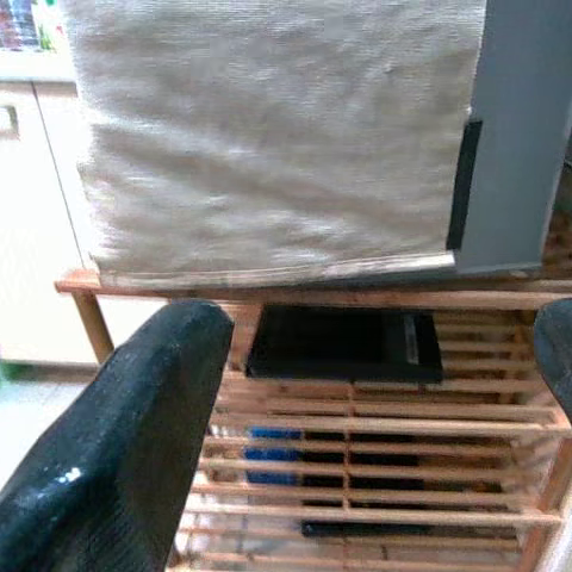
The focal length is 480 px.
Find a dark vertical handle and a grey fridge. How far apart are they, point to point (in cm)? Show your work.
Dark vertical handle: pixel (466, 182), depth ≈ 40.9 cm
Grey fridge: pixel (529, 132), depth ≈ 39.8 cm
Difference in the image plane ≈ 6.4 cm
Depth difference = 40.9 - 39.8 = 1.1 cm
Total distance = sqrt(difference in the image plane^2 + depth difference^2) = sqrt(6.4^2 + 1.1^2) = 6.5 cm
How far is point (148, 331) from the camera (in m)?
0.078
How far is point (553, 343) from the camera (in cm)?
9.4
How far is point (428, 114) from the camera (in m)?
0.375
